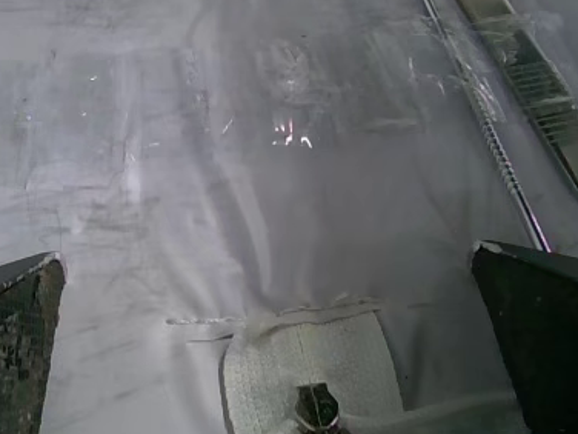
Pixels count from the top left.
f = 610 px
the thin probe located at 489,122 depth estimate	12.5 cm.
distance from the thin probe located at 489,122 to the point at 538,163	1.3 cm.
distance from camera to the point at 426,156	12.1 cm.
true distance the point at 73,134 to the point at 68,220	2.3 cm.
the point at 73,134 camera distance	12.5 cm.
viewer distance to the point at 68,220	11.3 cm.
